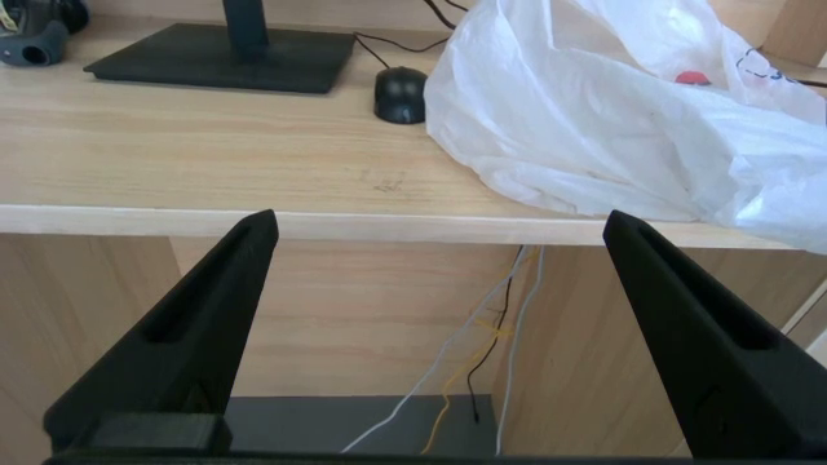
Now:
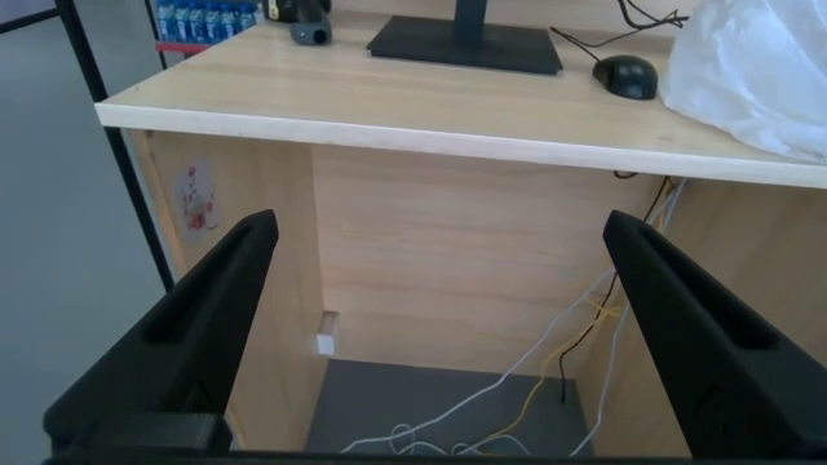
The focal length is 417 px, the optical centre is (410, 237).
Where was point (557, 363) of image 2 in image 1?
[465, 381]
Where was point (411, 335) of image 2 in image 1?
[308, 362]
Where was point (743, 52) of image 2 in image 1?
[478, 69]
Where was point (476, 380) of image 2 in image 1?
[382, 404]
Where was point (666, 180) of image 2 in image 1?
hidden
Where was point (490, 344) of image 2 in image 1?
[394, 366]
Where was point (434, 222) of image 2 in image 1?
[304, 246]
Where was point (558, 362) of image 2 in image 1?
[466, 380]
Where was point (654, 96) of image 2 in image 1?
[423, 119]
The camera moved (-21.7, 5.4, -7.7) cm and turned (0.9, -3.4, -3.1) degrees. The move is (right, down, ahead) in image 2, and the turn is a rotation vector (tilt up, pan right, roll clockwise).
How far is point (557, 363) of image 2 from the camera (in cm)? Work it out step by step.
In image 1: (465, 381)
Lens distortion: small
Without the rotation = (465, 381) rotated by (-0.9, 3.4, 3.1) degrees = (483, 393)
Parallax in x = 483 − 557 = -74 px
Pixels from centre = 483 − 410 = 73 px
Depth = (focal length × move right − pixels from centre × move ahead) ÷ parallax = (417 × (-21.7) − 73 × (-7.7)) ÷ (-74) = (-9048.9 − (-562.1)) ÷ (-74) = -8486.8 ÷ (-74) = 114.7 cm
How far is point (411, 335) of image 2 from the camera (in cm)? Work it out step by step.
In image 1: (308, 362)
Lens distortion: small
Without the rotation = (308, 362) rotated by (-0.9, 3.4, 3.1) degrees = (327, 362)
Parallax in x = 327 − 411 = -84 px
Pixels from centre = 327 − 410 = -83 px
Depth = (focal length × move right − pixels from centre × move ahead) ÷ parallax = (417 × (-21.7) − (-83) × (-7.7)) ÷ (-84) = (-9048.9 − 639.1) ÷ (-84) = -9688 ÷ (-84) = 115.3 cm
